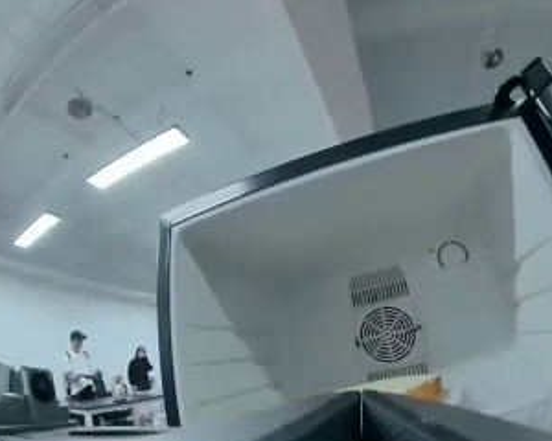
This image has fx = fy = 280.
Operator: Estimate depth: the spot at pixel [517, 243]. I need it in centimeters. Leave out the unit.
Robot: 20.7
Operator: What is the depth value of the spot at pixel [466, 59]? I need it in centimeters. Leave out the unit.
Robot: 208.2
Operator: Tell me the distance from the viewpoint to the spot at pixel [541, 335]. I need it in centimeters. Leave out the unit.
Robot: 17.5
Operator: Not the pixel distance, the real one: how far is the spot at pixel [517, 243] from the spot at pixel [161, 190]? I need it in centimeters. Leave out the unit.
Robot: 417.8
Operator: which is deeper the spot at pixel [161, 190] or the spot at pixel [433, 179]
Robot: spot at pixel [161, 190]
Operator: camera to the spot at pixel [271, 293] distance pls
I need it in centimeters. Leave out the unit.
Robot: 44.5
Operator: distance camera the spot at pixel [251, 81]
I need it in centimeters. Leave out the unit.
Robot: 263.1
